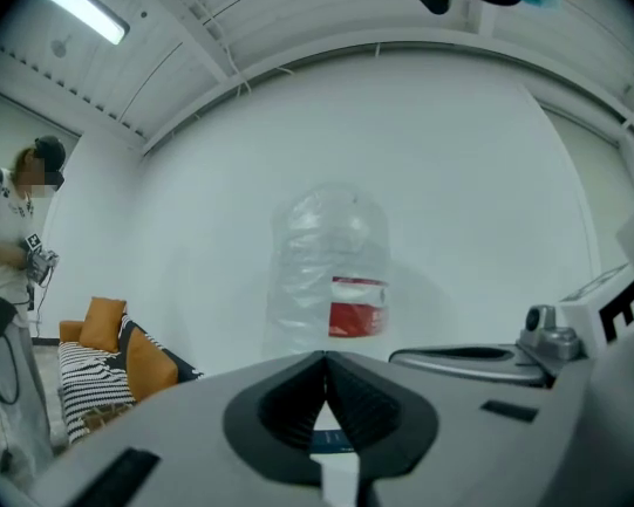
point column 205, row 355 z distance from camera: 714 mm
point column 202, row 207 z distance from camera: 959 mm
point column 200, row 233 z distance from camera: 902 mm
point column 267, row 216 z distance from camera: 754 mm
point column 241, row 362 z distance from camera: 633 mm
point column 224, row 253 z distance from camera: 797 mm
